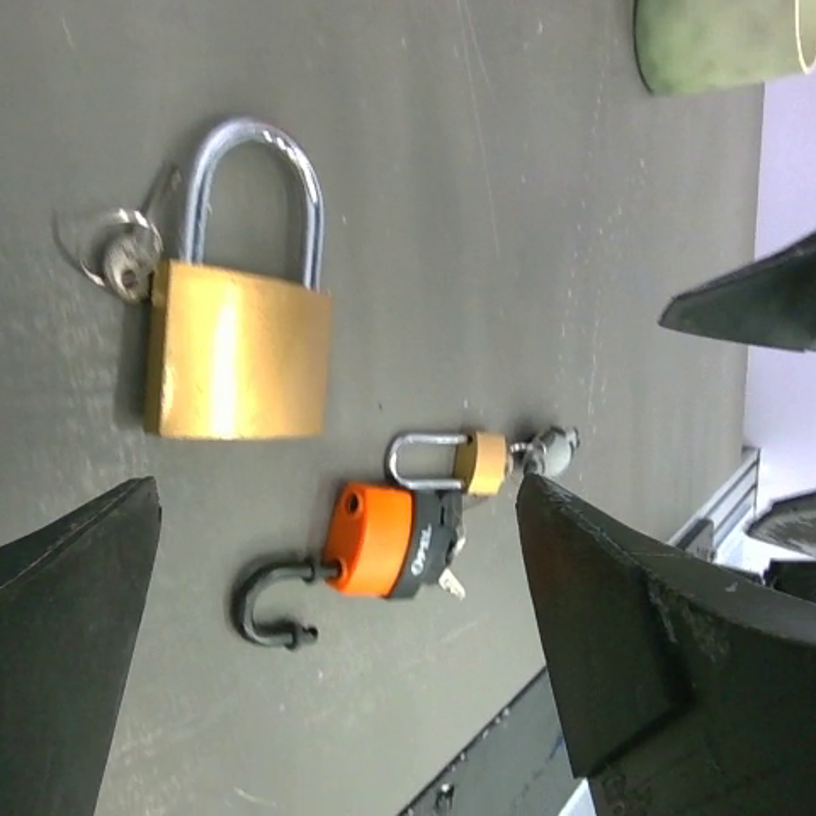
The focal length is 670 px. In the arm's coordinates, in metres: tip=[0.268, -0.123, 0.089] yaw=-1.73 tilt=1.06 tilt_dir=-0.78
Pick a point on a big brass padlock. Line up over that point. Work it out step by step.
Big brass padlock: pixel (238, 339)
Where the gripper would land: (154, 458)
Error right in the picture ≈ 0.018 m
Error up in the picture ≈ 0.036 m
Picture right, in the arm's axes = (cos(yaw), sin(yaw)) = (cos(-1.73), sin(-1.73)) = (-0.159, -0.987)
Picture up, in the arm's axes = (-sin(yaw), cos(yaw)) = (0.987, -0.159)
Move = error right × picture right + error up × picture up = 0.018 × (-0.159, -0.987) + 0.036 × (0.987, -0.159) = (0.033, -0.023) m
New position = tip + move = (0.268, -0.123) + (0.033, -0.023) = (0.301, -0.146) m
Distance to move = √(0.033² + (-0.023)²) = 0.040 m
Lined up before moving (within 0.02 m)? 0.040 ≥ 0.02, so no
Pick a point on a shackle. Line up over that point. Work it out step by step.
Shackle: pixel (238, 131)
Where the gripper would land: (154, 458)
Error right in the picture ≈ 0.022 m
Error up in the picture ≈ 0.100 m
Picture right, in the arm's axes = (cos(yaw), sin(yaw)) = (cos(-1.73), sin(-1.73)) = (-0.159, -0.987)
Picture up, in the arm's axes = (-sin(yaw), cos(yaw)) = (0.987, -0.159)
Move = error right × picture right + error up × picture up = 0.022 × (-0.159, -0.987) + 0.100 × (0.987, -0.159) = (0.095, -0.038) m
New position = tip + move = (0.268, -0.123) + (0.095, -0.038) = (0.363, -0.161) m
Distance to move = √(0.095² + (-0.038)²) = 0.102 m
Lined up before moving (within 0.02 m)? 0.102 ≥ 0.02, so no
